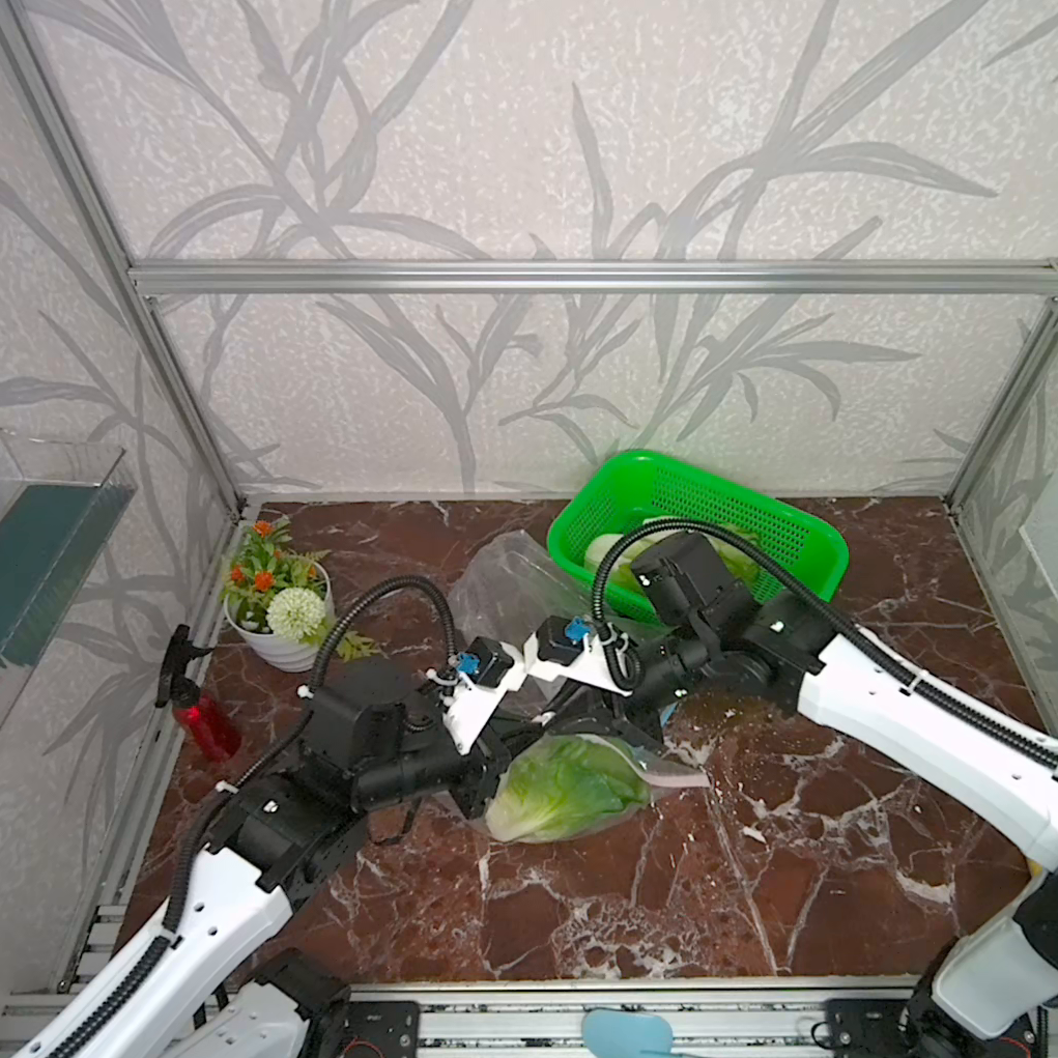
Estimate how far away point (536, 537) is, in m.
1.05
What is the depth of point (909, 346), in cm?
106.6
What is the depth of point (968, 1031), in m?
0.63
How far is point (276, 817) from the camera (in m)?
0.53
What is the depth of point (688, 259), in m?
0.96
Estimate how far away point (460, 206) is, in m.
0.91
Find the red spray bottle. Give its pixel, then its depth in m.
(216, 736), 0.916 m
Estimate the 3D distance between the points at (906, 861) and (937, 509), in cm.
59.4
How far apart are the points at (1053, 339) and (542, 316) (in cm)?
67.8
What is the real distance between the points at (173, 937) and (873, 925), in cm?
69.4
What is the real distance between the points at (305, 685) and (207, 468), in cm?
74.1
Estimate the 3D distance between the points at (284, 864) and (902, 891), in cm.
67.6
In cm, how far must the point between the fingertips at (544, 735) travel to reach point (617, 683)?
12.7
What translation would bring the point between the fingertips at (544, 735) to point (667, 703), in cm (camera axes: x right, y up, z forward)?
10.6, 4.1, -6.4
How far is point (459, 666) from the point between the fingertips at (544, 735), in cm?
15.1
